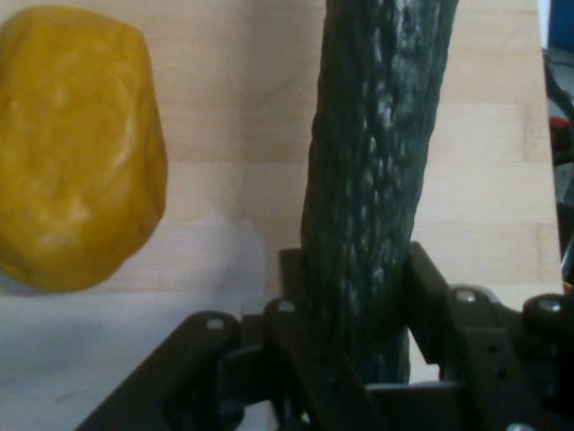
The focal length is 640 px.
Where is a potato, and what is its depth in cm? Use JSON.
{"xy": [68, 148], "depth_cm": 18.7}
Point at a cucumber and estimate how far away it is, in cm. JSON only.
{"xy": [386, 125], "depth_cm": 15.3}
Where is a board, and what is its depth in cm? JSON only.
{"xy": [225, 50], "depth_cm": 24.9}
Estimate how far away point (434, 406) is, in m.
0.11
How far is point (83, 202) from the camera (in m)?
0.19
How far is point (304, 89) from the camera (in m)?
0.25
